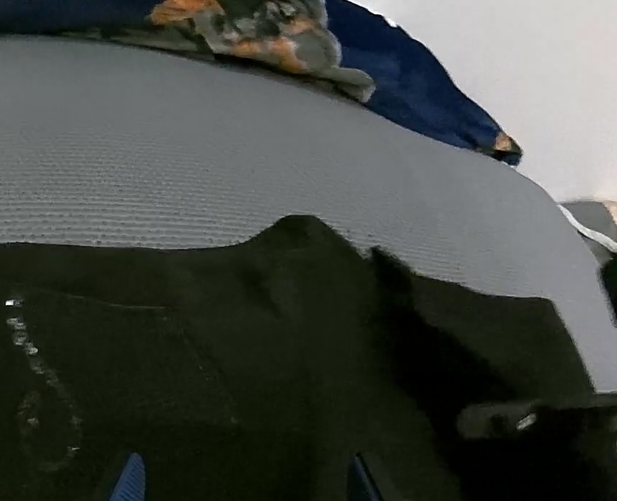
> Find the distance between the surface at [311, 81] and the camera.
Approximately 54.7 cm.
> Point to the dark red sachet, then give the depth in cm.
Not visible.
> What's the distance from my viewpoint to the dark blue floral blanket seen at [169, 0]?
Approximately 40.9 cm.
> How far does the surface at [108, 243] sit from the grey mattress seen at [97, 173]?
Approximately 6.7 cm.
